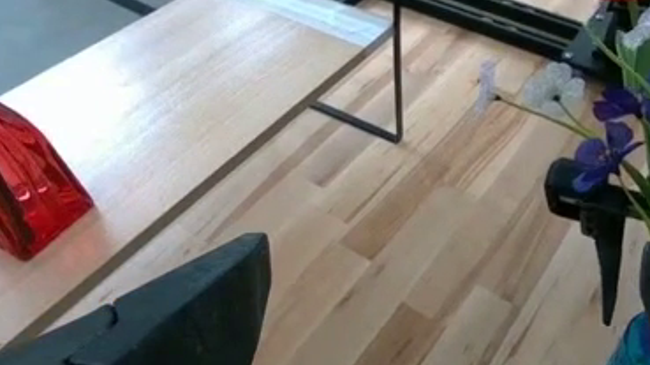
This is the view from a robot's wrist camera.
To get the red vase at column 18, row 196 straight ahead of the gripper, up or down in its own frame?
Move the gripper down.
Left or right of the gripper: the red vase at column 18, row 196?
Confirmed: left.
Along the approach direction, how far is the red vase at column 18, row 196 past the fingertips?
0.193 m.
